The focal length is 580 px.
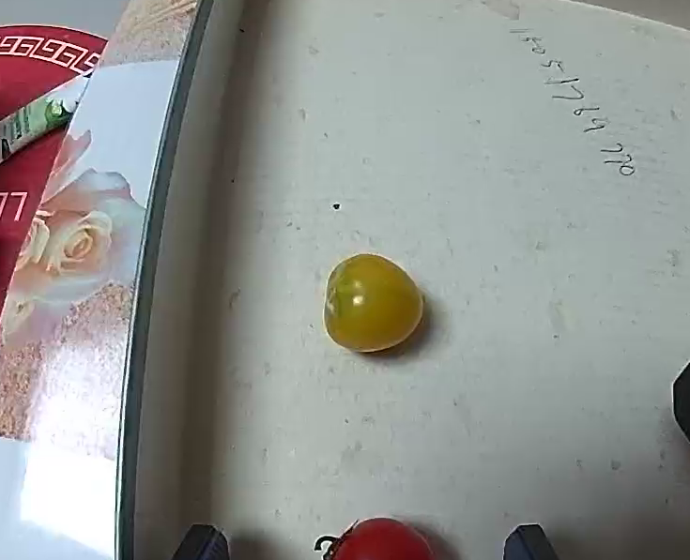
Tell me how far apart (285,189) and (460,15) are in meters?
0.090

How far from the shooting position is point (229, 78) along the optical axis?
16.8cm

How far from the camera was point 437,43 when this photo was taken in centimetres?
17.7

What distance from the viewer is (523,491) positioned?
0.418 feet

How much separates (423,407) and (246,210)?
0.229 feet

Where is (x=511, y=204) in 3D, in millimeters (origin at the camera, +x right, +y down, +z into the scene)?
(45, -22, 155)

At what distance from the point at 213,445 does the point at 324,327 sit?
0.130ft

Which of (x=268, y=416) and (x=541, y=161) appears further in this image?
(x=541, y=161)

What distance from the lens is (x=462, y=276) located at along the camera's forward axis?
0.482 feet

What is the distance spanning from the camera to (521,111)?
0.167 metres

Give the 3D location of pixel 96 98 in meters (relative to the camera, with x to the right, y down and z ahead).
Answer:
(-0.083, -0.064, 0.177)

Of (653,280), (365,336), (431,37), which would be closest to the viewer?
(365,336)

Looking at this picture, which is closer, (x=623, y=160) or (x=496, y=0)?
(x=623, y=160)

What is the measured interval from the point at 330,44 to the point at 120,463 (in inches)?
5.48

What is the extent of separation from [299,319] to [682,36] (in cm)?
18.5

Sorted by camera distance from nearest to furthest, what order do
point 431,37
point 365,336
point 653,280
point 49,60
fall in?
point 365,336 → point 653,280 → point 431,37 → point 49,60

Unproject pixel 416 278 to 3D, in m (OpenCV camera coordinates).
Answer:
(0.018, -0.001, 0.147)

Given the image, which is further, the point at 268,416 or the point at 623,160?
the point at 623,160

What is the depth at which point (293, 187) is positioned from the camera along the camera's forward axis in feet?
0.515

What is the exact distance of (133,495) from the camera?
3.94 inches

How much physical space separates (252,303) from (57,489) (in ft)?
0.236

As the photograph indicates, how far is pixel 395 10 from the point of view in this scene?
0.182 meters

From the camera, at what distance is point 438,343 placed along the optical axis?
0.141m
